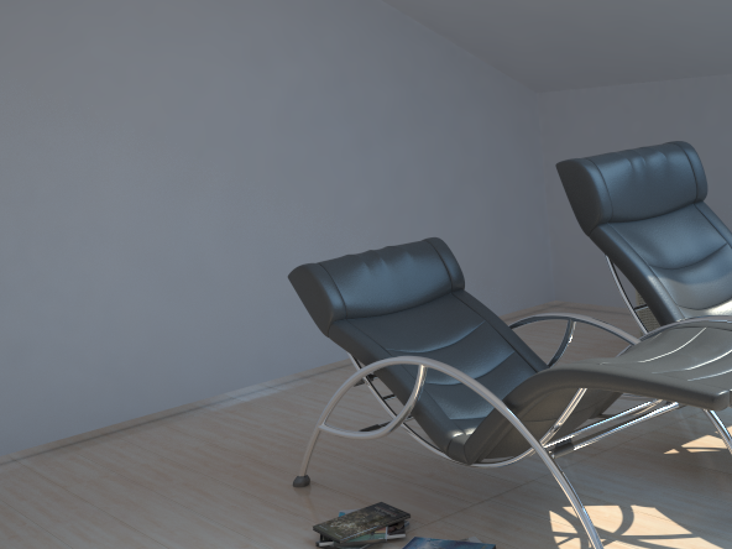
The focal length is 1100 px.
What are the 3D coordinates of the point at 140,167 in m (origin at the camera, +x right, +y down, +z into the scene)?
(-1.19, -0.57, 5.81)

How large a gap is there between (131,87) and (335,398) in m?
2.33

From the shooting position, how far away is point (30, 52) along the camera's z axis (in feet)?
17.8

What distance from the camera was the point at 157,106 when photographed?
584cm

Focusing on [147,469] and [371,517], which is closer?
[371,517]

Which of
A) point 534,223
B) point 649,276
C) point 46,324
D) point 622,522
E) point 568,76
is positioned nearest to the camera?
point 622,522

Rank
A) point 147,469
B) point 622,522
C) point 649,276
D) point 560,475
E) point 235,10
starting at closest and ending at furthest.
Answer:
point 560,475 → point 622,522 → point 649,276 → point 147,469 → point 235,10

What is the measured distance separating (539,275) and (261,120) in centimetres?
246

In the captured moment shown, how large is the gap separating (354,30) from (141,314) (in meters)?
2.15

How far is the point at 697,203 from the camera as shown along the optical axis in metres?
4.80

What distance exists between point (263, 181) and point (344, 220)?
2.00 feet

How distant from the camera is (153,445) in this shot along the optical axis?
549cm

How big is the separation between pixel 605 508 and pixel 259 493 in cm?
145

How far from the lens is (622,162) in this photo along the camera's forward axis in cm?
454

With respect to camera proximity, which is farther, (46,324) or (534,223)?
(534,223)

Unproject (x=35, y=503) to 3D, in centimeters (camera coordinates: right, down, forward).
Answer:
(-144, 100, 483)

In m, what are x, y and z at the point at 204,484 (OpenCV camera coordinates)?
(-0.71, 0.92, 4.83)

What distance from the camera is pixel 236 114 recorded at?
6.13m

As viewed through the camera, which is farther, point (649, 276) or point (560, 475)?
point (649, 276)

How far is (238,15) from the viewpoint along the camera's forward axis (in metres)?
6.10

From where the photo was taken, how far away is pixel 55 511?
4.70m

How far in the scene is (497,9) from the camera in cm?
631

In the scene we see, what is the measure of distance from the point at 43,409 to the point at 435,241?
2.25 metres
